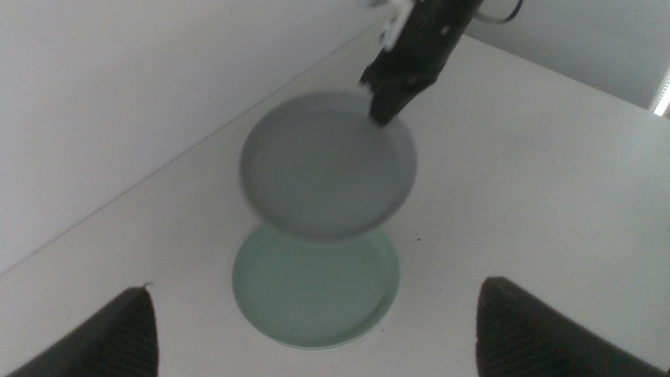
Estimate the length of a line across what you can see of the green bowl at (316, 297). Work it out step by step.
True span: about 18.2 cm
Edge pixels: (233, 284), (396, 293)
Span in the image = sqrt((396 - 233)^2 + (293 - 284)^2) = 163 px
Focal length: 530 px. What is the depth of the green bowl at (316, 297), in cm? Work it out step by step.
Depth = focal length * true span / span in the image = 530 * 18.2 / 163 = 59.2 cm
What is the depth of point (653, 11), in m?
0.74
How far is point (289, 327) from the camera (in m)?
0.56
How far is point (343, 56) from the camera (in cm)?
87.3
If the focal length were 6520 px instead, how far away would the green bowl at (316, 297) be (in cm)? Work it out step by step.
Depth = focal length * true span / span in the image = 6520 * 18.2 / 163 = 728.0 cm
